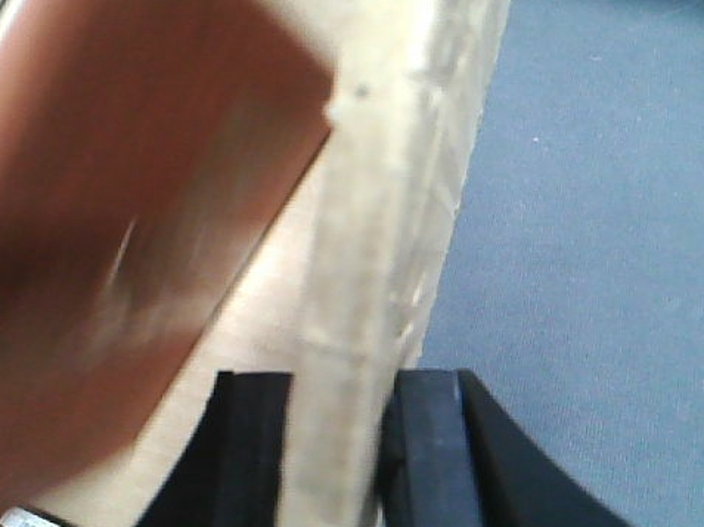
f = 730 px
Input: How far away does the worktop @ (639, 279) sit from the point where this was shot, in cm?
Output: 56.3 centimetres
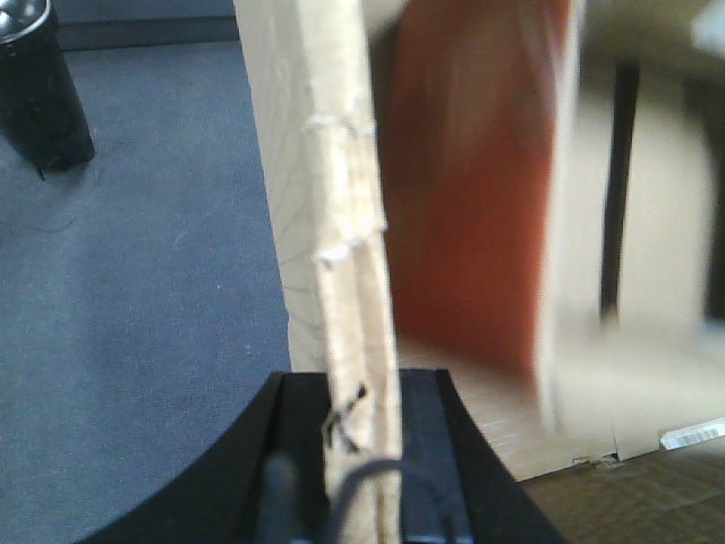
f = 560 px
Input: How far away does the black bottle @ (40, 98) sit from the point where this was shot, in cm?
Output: 53.3 centimetres
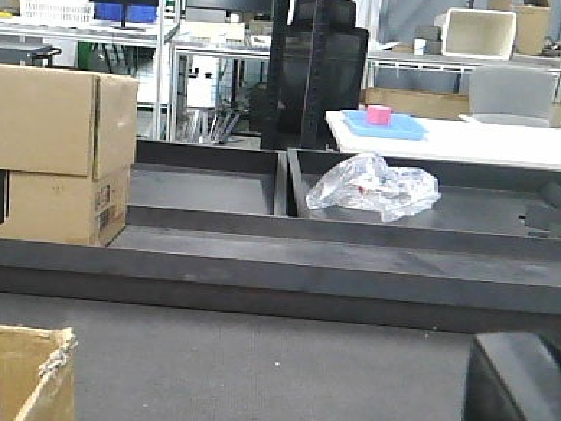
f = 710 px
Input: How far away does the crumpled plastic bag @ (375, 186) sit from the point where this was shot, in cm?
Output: 170.5 centimetres
